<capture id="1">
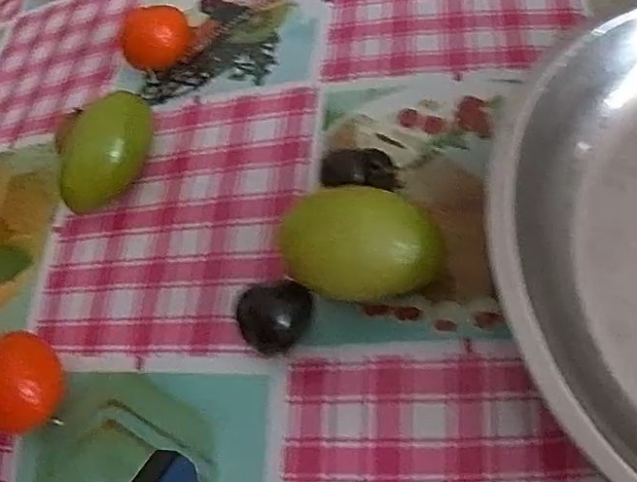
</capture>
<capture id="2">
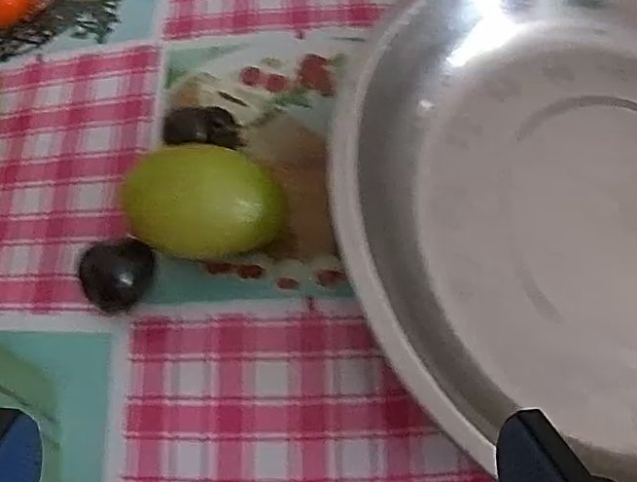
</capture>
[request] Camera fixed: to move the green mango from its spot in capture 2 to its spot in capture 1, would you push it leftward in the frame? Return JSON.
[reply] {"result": "no"}
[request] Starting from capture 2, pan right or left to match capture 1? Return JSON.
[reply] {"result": "left"}
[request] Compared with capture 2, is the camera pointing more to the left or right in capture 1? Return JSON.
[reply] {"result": "left"}
